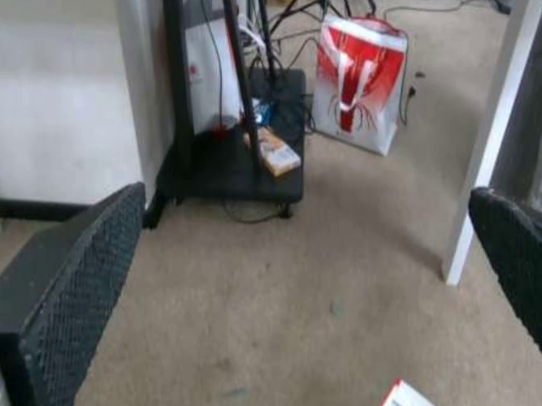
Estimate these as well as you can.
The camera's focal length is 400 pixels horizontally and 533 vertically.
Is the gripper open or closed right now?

It's wide open.

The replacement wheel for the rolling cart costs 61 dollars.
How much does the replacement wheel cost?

The replacement wheel costs 61 dollars.

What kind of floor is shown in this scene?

It is a beige, carpet-like floor with a few small marks and bits on it.

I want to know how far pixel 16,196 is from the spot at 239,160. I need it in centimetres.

I get 62.3 cm.

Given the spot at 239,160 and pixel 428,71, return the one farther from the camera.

Pixel 428,71 is further.

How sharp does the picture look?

Somewhat soft and blurry.

